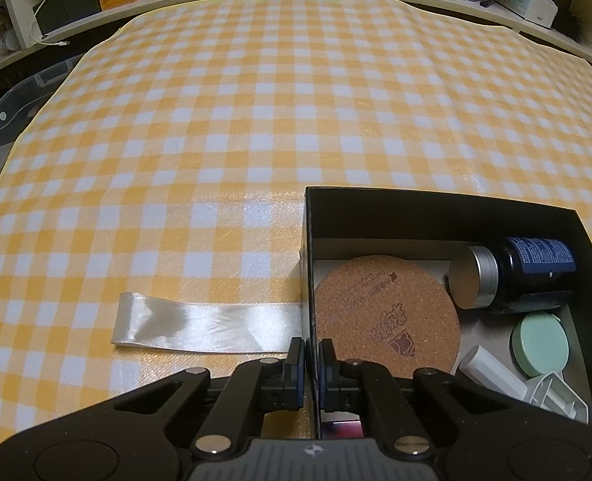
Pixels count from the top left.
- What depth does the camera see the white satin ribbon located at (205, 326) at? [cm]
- ~19.3 centimetres
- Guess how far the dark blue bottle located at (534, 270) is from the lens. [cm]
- ~17.0 centimetres
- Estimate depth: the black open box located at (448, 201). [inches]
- ~7.1 inches
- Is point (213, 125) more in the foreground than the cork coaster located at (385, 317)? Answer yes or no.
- no
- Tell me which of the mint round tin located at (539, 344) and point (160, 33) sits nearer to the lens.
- the mint round tin located at (539, 344)
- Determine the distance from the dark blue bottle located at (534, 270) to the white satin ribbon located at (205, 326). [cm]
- ~20.7 centimetres
